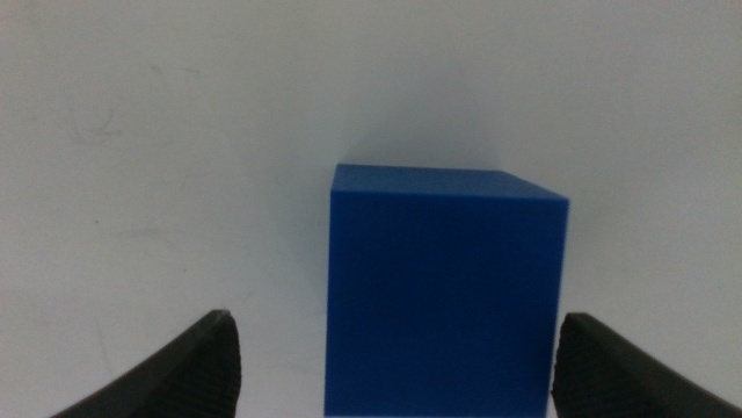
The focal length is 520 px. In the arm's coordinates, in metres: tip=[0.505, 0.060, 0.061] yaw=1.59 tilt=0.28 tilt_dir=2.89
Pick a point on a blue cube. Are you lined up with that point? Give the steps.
Blue cube: pixel (446, 289)
Spot straight below the gripper: (395, 353)
Offset right in the image: about 0.011 m
Offset up in the image: about 0.015 m
Image right, in the arm's axes = (cos(yaw), sin(yaw)) = (cos(1.59), sin(1.59)) = (-0.019, 1.000)
Image up, in the arm's axes = (-sin(yaw), cos(yaw)) = (-1.000, -0.019)
Move = offset right * image right + offset up * image up = 0.011 * (-0.019, 1.000) + 0.015 * (-1.000, -0.019) = (-0.015, 0.011) m
Goal = tip + move = (0.505, 0.060) + (-0.015, 0.011) = (0.490, 0.071) m
Distance to move = sqrt((-0.015)^2 + 0.011^2) = 0.019 m
Lined up (within 0.02 m)? 0.019 < 0.02, so yes
